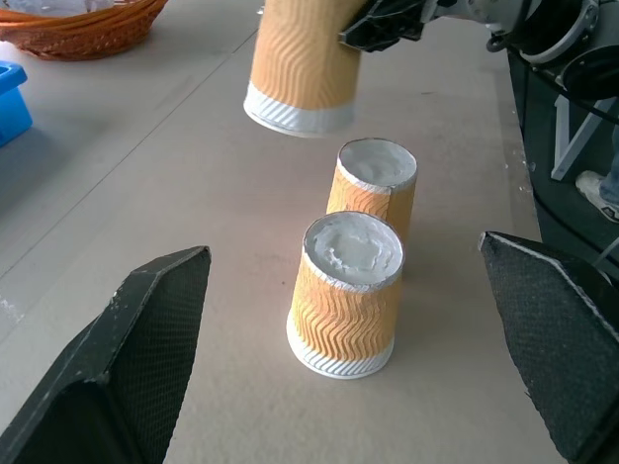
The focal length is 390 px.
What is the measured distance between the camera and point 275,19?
21.0 cm

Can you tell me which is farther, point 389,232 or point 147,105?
point 147,105

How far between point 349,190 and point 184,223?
0.136 m

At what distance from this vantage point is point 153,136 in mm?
375

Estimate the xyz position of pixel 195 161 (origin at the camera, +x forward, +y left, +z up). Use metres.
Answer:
(0.346, 0.101, 0.062)

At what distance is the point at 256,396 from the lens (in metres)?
0.207

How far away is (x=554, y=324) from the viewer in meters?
0.071

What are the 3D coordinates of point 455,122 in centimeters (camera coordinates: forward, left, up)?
(40.7, -15.2, 11.5)

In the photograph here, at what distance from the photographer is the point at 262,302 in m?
0.248

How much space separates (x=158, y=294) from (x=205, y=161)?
0.960ft

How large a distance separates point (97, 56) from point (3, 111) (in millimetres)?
162

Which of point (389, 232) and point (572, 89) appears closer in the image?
point (389, 232)

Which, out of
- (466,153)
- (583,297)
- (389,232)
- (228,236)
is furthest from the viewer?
(466,153)

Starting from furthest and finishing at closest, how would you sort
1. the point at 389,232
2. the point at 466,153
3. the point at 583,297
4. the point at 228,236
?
the point at 466,153 → the point at 228,236 → the point at 389,232 → the point at 583,297

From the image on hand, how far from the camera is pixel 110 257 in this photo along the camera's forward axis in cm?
27.2

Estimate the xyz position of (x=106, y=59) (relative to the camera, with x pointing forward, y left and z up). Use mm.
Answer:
(485, 255, 216)

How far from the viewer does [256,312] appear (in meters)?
0.243

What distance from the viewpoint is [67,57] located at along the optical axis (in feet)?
1.569

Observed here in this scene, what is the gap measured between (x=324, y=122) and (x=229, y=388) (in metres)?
0.166

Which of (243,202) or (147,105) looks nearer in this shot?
(243,202)

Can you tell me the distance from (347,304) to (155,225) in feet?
0.590

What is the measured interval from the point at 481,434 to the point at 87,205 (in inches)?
12.33

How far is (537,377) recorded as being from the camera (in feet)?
0.252
